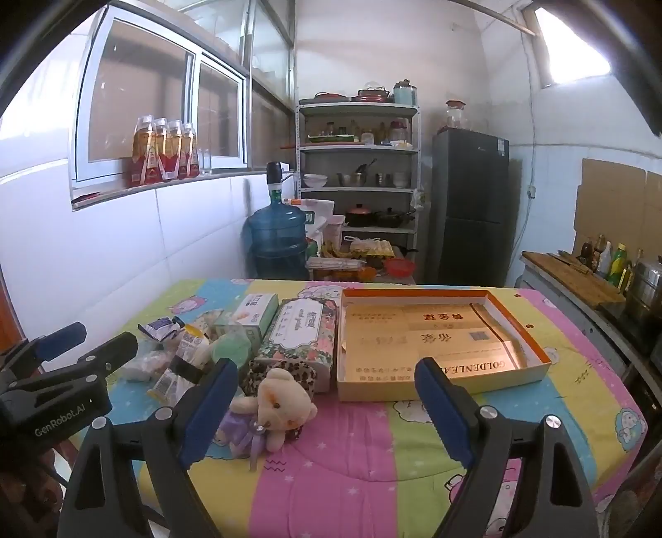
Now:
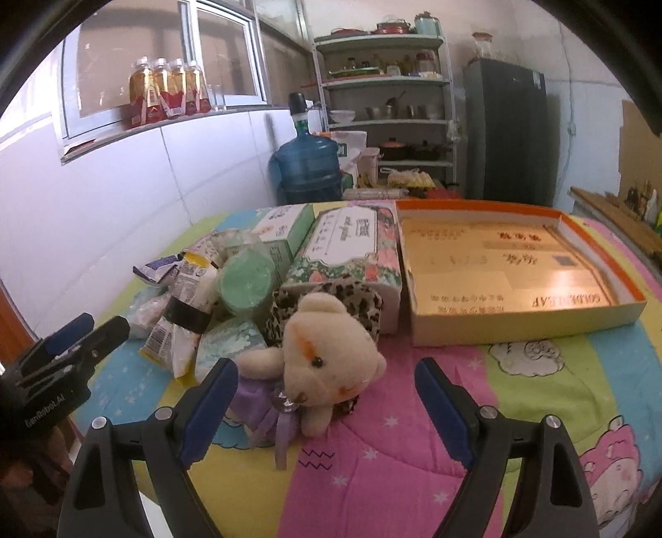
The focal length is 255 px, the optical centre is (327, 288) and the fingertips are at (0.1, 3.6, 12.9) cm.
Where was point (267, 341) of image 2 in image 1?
[245, 392]
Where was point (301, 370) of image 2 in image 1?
[267, 409]
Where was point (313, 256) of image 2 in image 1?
[276, 340]
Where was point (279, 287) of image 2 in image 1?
[254, 359]
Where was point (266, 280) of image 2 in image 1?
[245, 354]
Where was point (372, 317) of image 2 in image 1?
[309, 383]
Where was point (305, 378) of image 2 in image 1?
[269, 413]
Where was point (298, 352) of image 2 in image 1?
[266, 399]
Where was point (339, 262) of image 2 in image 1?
[292, 347]
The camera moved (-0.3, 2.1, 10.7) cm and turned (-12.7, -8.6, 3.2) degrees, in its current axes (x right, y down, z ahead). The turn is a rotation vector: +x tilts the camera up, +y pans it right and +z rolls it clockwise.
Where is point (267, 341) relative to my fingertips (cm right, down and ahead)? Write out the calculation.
In image 1: (245, 392)
Lens distortion: too large to triangulate
Estimated depth ≈ 18.0 cm
Right of the camera ≈ -4.4 cm
Down from the camera ≈ 3.8 cm
Offset = (right, down, depth) − fingertips = (-4.4, 3.8, 18.0) − (0.1, 3.6, 12.9) = (-4.5, 0.2, 5.1) cm
Between the fingers? no
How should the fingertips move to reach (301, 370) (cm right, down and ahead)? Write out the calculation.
In image 1: (267, 409)
Lens distortion: too large to triangulate
Estimated depth ≈ 11.6 cm
Right of the camera ≈ -1.3 cm
Down from the camera ≈ 3.9 cm
Offset = (right, down, depth) − fingertips = (-1.3, 3.9, 11.6) − (0.1, 3.6, 12.9) = (-1.4, 0.3, -1.3) cm
Between the fingers? yes
